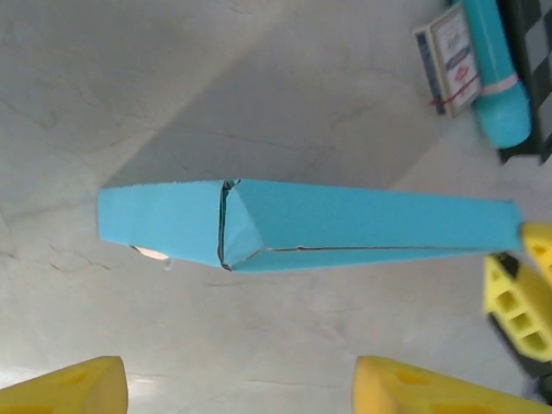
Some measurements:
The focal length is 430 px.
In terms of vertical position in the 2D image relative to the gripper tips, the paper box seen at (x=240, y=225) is further up.
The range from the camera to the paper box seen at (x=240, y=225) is 5.1 inches.
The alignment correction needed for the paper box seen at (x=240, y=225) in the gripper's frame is 0.0 inches to the right and 0.5 inches up.
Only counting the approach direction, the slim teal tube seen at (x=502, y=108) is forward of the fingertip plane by 14.0 inches.
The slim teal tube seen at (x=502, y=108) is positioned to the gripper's right.
